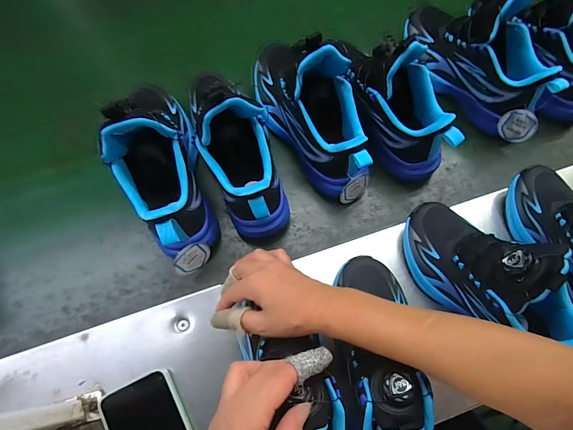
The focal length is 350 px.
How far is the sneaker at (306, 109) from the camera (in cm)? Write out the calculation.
Opposite edges: (312, 34), (348, 205)
Actual span across the view ~ 21.9 cm
Span in the image = sqrt((348 - 312)**2 + (205 - 34)**2) = 175 px
Distance = focal length * actual span / span in the image = 350 * 21.9 / 175 = 43.8 cm
